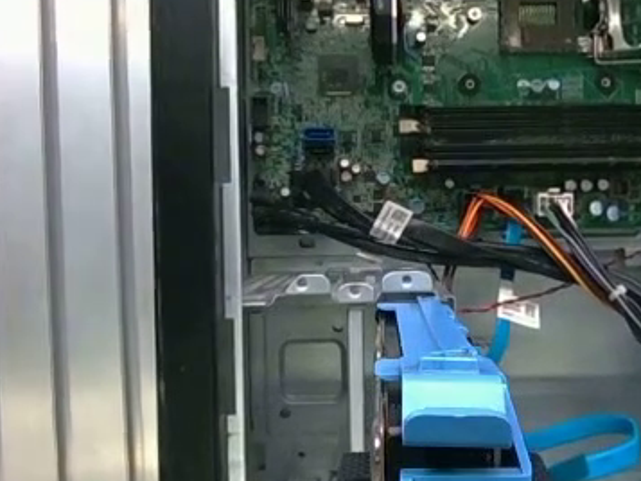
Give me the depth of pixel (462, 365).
0.130 meters
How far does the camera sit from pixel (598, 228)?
0.377 meters
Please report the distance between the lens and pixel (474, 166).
0.365 meters
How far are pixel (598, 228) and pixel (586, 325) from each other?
0.059 meters
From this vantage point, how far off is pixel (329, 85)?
0.384 meters
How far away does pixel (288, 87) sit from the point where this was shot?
0.386 meters
